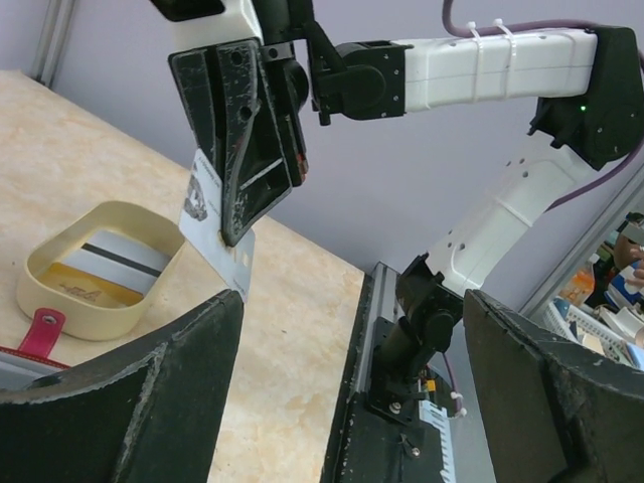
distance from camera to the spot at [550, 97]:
40.7 centimeters
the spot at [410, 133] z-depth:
76.8 centimeters
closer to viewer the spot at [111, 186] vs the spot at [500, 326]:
the spot at [500, 326]
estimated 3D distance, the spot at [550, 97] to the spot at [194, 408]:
43.3 centimeters
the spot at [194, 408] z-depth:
10.6 centimeters
